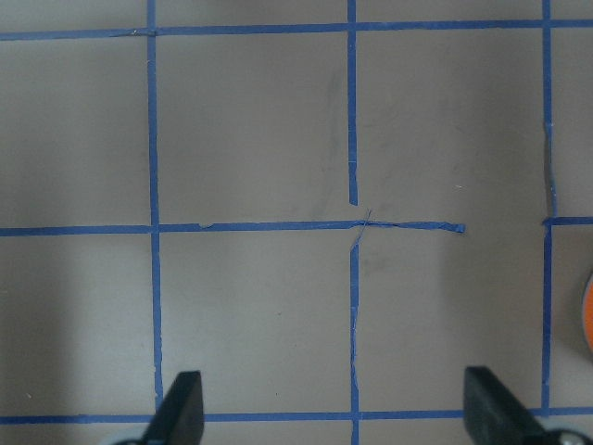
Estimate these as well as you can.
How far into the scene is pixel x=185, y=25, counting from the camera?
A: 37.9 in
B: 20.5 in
B: 20.5 in
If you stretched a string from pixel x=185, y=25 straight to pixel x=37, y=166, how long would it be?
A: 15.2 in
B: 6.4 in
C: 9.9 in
C: 9.9 in
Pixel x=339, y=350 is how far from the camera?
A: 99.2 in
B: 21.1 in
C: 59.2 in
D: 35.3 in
B: 21.1 in
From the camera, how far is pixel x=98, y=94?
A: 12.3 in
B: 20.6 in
B: 20.6 in
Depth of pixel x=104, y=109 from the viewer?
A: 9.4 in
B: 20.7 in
B: 20.7 in
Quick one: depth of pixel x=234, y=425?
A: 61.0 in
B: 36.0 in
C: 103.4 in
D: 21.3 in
D: 21.3 in
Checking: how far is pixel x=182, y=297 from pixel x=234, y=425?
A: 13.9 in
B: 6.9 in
B: 6.9 in
